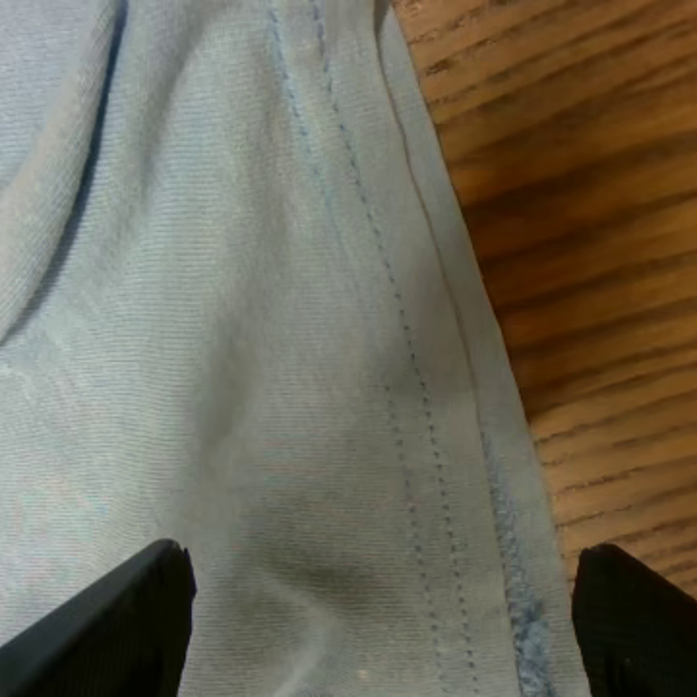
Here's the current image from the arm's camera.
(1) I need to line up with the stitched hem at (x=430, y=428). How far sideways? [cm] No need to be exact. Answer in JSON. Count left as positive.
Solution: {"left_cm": -1}
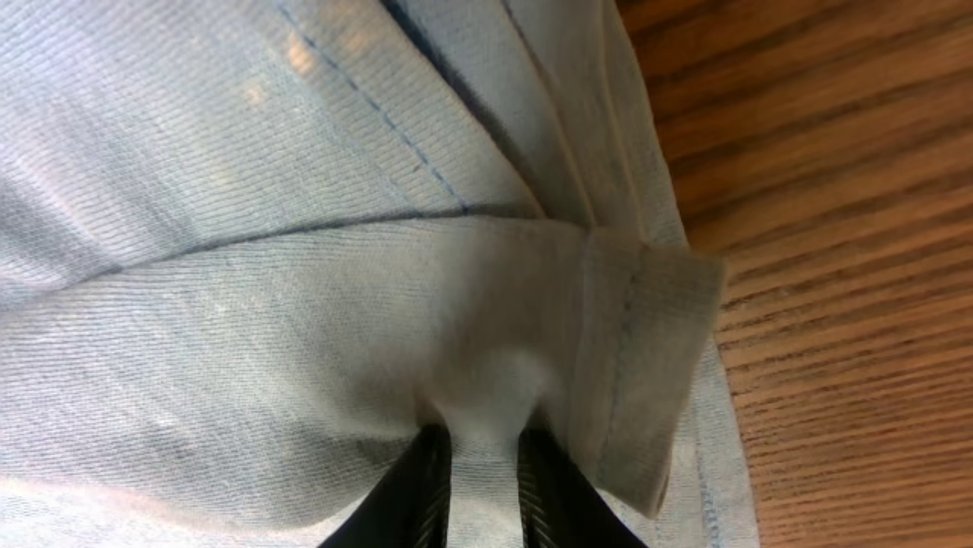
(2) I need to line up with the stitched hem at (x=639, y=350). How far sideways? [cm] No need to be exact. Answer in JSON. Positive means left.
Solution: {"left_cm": -3}
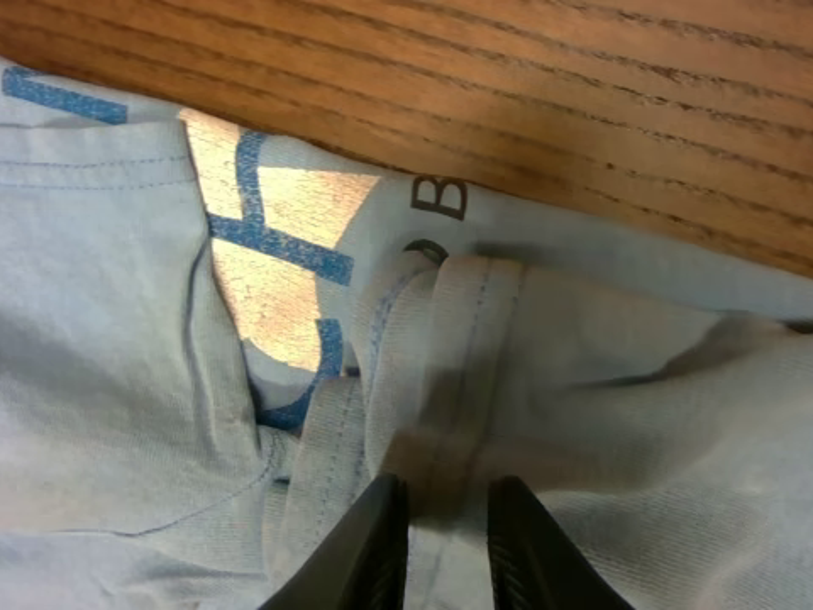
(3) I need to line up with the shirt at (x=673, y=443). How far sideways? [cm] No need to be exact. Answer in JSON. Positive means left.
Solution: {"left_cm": -5}
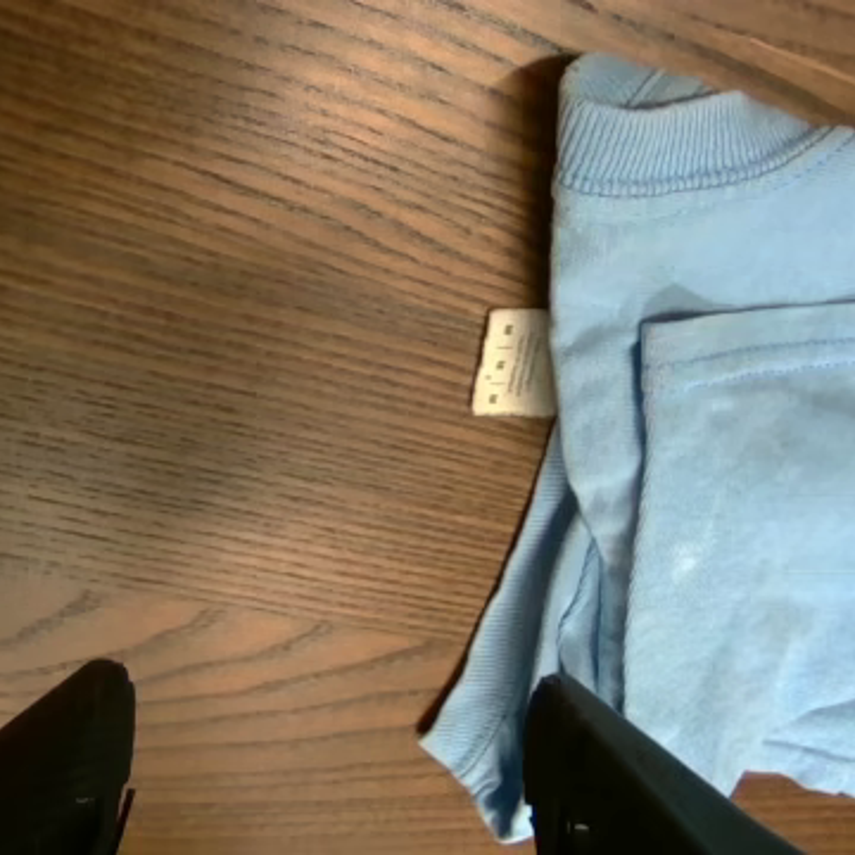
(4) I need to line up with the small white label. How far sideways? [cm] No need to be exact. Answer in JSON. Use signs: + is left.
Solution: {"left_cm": -4}
